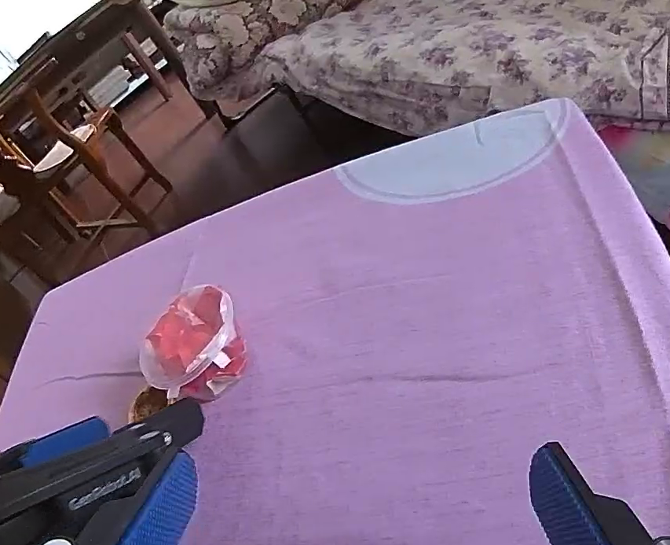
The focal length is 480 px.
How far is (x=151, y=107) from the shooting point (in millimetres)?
2726

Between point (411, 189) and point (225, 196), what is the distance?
50.02 inches

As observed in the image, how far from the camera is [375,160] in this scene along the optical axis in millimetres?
298

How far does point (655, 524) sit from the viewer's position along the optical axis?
0.354 ft

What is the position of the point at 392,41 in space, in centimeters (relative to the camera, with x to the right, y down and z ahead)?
(9.8, -42.7, 81.2)

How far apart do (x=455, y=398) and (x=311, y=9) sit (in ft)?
4.32

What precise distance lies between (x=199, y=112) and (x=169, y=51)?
37.4 centimetres

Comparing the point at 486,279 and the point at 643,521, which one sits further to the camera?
the point at 486,279

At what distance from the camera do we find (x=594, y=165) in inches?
8.43

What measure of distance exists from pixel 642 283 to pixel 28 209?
1.45 m

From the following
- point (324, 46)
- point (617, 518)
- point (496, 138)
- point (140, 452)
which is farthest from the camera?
point (324, 46)

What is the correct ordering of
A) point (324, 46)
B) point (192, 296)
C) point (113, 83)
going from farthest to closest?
point (113, 83) > point (324, 46) > point (192, 296)

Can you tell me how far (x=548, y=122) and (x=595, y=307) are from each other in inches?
5.23

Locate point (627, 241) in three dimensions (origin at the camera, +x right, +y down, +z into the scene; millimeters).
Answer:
(124, -16, 179)

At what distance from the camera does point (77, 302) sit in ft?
1.23

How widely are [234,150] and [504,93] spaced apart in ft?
4.01

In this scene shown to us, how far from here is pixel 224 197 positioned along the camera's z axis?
145.8 cm

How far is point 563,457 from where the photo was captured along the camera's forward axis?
92 mm

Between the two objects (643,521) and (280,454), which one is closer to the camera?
(643,521)

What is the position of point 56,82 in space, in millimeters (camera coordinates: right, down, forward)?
(-1132, -796, 1619)

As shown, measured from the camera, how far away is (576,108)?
0.817 ft

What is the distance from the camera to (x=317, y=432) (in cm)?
18.7

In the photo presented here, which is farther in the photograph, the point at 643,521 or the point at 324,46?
the point at 324,46
